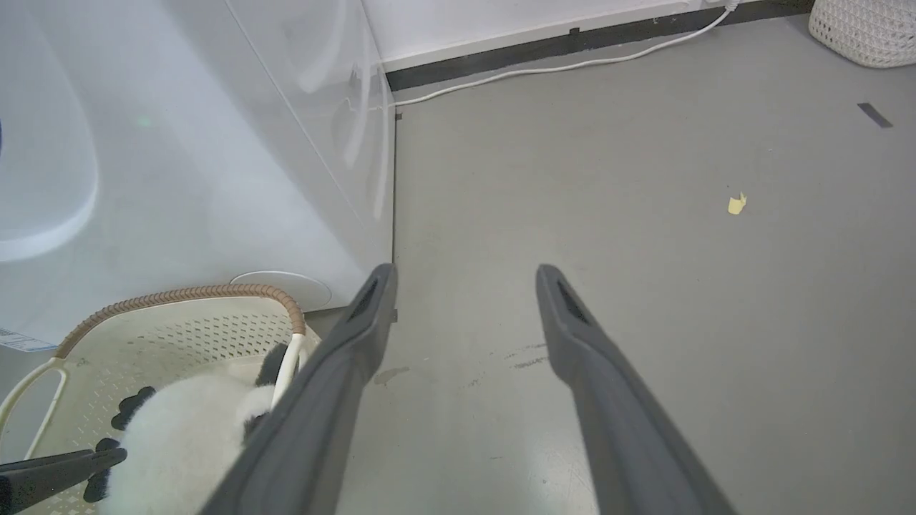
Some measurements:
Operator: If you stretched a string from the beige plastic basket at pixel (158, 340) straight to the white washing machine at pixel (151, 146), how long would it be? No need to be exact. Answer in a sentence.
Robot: The white washing machine at pixel (151, 146) lies at a distance from the beige plastic basket at pixel (158, 340) of about 30 centimeters.
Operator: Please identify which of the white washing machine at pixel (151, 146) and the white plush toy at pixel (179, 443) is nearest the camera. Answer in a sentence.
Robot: Of the white washing machine at pixel (151, 146) and the white plush toy at pixel (179, 443), the shallower in depth is the white washing machine.
